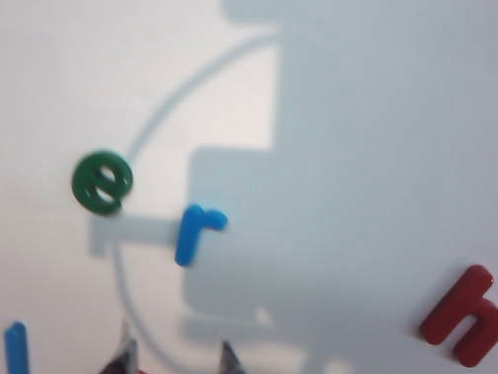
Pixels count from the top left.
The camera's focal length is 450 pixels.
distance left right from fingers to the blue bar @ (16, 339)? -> Left by 7.9 cm.
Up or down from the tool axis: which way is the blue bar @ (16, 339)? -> Down.
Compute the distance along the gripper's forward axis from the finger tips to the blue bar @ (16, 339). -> 6.5 cm.
